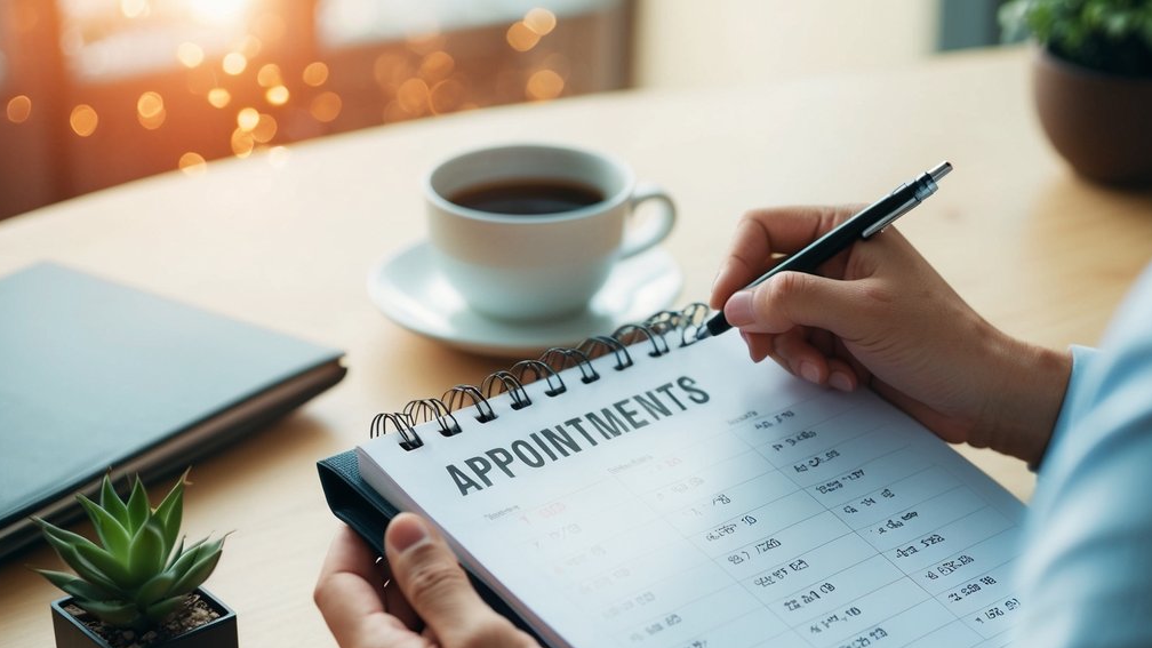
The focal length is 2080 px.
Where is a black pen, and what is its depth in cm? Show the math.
Location: (848, 234)
Edges: (695, 334), (951, 165)
Apparent span = √((951 - 695)² + (334 - 165)²) = 307 px
Real span ≈ 13.1 cm
Depth = focal length × real span / apparent span = 2080 × 13.1 / 307 = 88.8 cm
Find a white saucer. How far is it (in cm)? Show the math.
Location: (495, 336)
Edges: (375, 303), (674, 297)
Apparent span = √((674 - 375)² + (303 - 297)²) = 299 px
Real span ≈ 14.7 cm
Depth = focal length × real span / apparent span = 2080 × 14.7 / 299 = 102.3 cm
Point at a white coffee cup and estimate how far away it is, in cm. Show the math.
Location: (538, 228)
Edges: (431, 233), (674, 216)
Apparent span = √((674 - 431)² + (233 - 216)²) = 244 px
Real span ≈ 11.7 cm
Depth = focal length × real span / apparent span = 2080 × 11.7 / 244 = 99.7 cm
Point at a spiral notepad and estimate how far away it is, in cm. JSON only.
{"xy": [725, 556], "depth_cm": 78.6}
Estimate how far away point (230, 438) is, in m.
0.924
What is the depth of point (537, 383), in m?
0.856
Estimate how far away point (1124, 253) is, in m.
1.164
